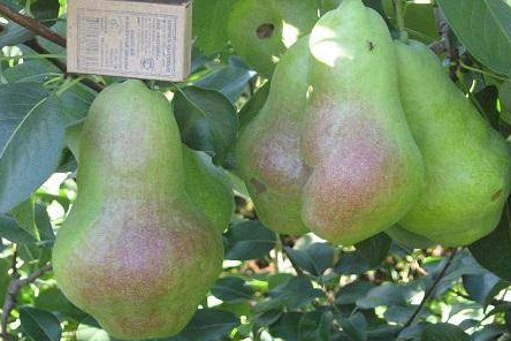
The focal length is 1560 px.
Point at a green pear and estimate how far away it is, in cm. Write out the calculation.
Position in the image: (136, 220)
Edges: (124, 82), (143, 338)
Size in the image = √((143 − 124)² + (338 − 82)²) = 257 px
Real size ≈ 10.1 cm
Distance from the camera = focal length × real size ÷ size in the image = 1560 × 10.1 ÷ 257 = 61.3 cm
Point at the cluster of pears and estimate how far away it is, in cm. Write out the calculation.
Position in the image: (372, 141)
Edges: (268, 97), (505, 198)
Size in the image = √((505 − 268)² + (198 − 97)²) = 258 px
Real size ≈ 10.1 cm
Distance from the camera = focal length × real size ÷ size in the image = 1560 × 10.1 ÷ 258 = 61.1 cm
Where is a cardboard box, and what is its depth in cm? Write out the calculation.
Position in the image: (129, 36)
Edges: (67, 29), (190, 43)
Size in the image = √((190 − 67)² + (43 − 29)²) = 124 px
Real size ≈ 5.1 cm
Distance from the camera = focal length × real size ÷ size in the image = 1560 × 5.1 ÷ 124 = 64.2 cm
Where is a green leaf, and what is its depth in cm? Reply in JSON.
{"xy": [489, 16], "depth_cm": 59.8}
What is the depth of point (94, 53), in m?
0.642
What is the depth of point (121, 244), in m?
0.601
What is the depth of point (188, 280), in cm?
61.0
